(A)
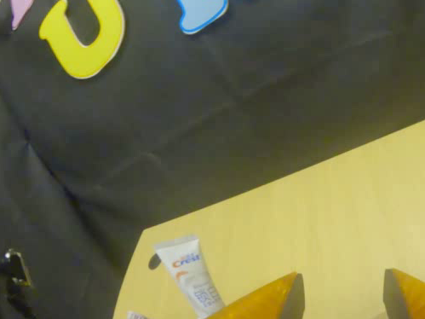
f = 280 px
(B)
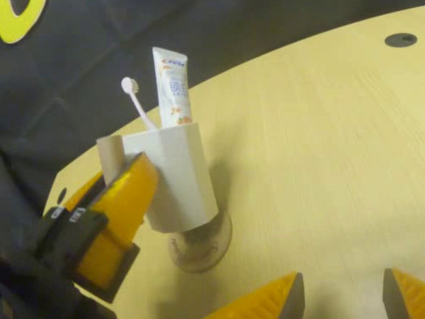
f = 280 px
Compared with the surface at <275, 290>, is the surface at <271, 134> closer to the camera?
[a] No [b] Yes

[a]

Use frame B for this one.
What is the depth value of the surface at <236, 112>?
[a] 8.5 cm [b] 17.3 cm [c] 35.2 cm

[c]

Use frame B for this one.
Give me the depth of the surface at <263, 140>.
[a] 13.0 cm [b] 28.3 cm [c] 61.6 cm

[b]

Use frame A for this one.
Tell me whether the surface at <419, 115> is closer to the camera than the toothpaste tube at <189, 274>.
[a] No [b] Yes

[a]

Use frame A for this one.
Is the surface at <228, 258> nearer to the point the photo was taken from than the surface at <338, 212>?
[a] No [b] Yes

[a]

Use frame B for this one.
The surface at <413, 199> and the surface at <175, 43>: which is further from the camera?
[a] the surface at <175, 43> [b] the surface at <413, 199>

[a]

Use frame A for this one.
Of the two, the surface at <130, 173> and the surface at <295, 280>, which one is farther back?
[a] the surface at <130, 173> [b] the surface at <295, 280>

[a]

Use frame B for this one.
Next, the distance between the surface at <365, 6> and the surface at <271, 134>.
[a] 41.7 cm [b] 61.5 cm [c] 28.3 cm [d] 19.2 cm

[a]

